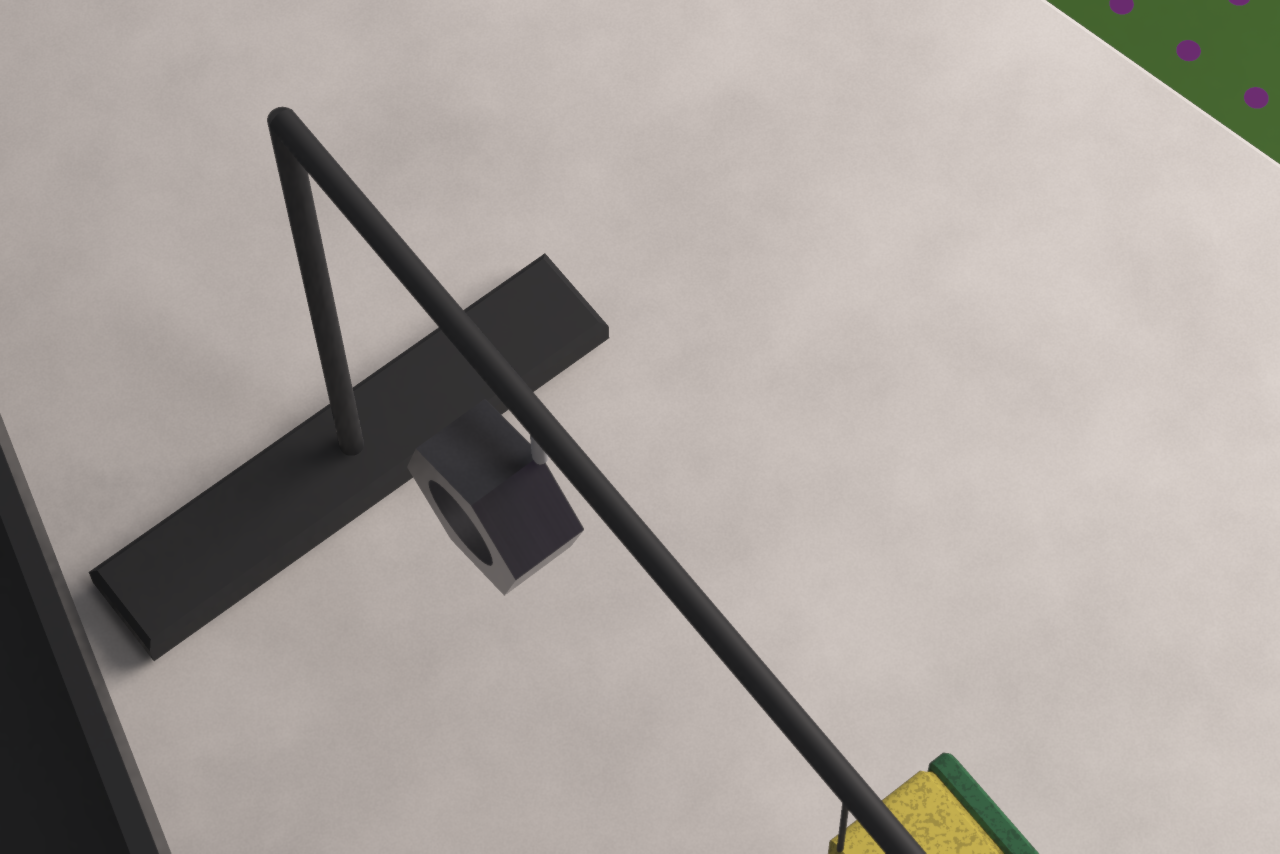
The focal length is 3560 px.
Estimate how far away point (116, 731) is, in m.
0.863
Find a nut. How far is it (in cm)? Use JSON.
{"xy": [494, 497], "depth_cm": 81.6}
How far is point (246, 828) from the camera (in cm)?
97.0
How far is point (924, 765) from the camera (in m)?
0.975
